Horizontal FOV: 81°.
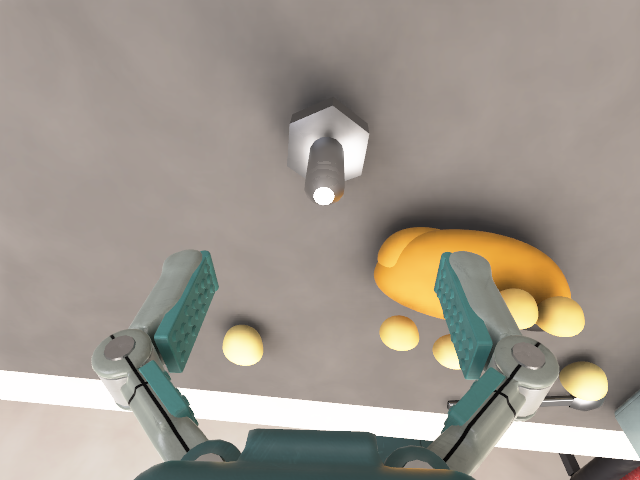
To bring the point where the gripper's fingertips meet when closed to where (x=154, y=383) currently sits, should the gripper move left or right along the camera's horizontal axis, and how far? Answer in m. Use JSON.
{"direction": "left", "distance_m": 0.037}

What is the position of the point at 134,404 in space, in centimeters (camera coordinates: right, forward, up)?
(-3.9, 8.0, -3.5)

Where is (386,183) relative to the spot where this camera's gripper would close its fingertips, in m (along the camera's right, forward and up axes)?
(0.037, 0.095, 0.041)

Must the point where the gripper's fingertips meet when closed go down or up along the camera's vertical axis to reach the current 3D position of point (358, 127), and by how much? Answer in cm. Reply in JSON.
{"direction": "up", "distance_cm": 5.9}

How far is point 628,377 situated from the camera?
315mm

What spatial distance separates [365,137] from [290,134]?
0.034 metres

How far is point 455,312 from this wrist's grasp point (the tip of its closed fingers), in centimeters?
4.1

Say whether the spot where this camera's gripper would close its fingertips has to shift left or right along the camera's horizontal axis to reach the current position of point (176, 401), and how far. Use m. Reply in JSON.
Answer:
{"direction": "left", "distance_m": 0.031}

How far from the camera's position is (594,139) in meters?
0.194

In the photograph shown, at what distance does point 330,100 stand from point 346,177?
1.43 inches

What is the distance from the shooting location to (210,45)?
0.574ft

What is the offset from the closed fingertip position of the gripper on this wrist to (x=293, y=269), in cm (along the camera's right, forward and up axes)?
(-2.0, 13.8, -1.1)

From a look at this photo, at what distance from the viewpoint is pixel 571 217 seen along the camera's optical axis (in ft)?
0.733

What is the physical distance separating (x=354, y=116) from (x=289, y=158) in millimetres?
36

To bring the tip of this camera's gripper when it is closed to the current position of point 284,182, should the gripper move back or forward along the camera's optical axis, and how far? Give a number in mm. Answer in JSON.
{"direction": "forward", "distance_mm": 97}

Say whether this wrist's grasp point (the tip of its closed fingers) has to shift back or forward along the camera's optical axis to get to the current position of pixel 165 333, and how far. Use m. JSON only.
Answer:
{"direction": "back", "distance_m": 0.029}

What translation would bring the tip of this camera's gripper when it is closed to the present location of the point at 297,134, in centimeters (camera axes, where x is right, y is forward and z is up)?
(-1.2, 5.1, 5.7)

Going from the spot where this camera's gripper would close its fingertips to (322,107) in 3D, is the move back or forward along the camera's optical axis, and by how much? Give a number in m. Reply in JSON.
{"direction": "forward", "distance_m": 0.048}

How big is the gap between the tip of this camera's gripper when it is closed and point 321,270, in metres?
0.138

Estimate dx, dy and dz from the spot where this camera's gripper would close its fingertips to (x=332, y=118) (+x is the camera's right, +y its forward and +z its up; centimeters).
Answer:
(0.4, 4.6, 6.2)
